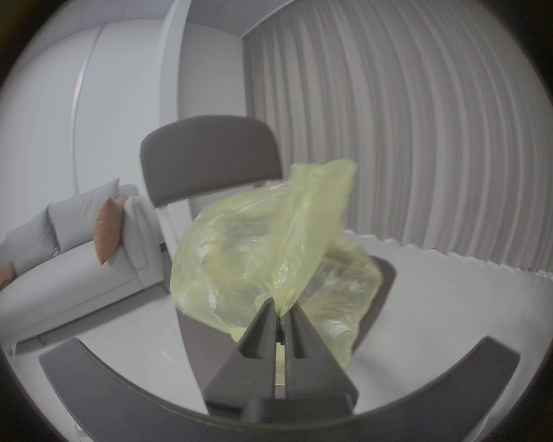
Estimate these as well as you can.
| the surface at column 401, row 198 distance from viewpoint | 97 centimeters. |
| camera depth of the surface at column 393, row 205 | 103 centimeters. |
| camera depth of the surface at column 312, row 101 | 118 centimeters. |
